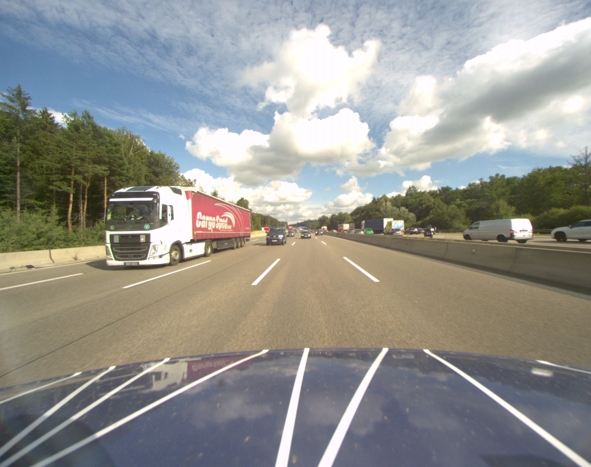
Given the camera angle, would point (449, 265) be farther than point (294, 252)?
No

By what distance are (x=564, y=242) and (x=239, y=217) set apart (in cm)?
2788

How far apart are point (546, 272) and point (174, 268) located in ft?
44.4

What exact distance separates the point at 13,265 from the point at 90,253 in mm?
3976

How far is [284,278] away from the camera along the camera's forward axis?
7990 mm

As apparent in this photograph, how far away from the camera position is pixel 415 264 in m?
10.0

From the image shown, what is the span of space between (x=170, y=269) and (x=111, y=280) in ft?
7.71

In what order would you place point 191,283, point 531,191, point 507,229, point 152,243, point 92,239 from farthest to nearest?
point 531,191 > point 92,239 > point 507,229 > point 152,243 > point 191,283

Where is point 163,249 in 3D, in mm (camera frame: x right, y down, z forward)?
(-5807, 714, 10585)

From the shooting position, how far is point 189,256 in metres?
12.7

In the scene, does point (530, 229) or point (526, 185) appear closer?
point (530, 229)

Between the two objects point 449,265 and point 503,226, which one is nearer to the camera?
point 449,265

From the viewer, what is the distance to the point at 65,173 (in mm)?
36066

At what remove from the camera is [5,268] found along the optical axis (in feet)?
37.9

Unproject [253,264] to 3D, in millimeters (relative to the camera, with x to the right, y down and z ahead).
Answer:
(-2092, 1553, 11791)

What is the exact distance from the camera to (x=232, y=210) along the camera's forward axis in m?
20.1

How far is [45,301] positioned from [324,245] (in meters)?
19.7

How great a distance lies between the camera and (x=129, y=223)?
10.4 meters

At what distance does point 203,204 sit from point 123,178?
1547 inches

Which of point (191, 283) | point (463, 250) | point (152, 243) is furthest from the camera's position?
point (152, 243)

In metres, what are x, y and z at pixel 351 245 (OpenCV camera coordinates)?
(5.34, 1.16, 21.90)

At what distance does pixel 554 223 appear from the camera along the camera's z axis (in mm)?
30787

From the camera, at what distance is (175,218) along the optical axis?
11.5 meters
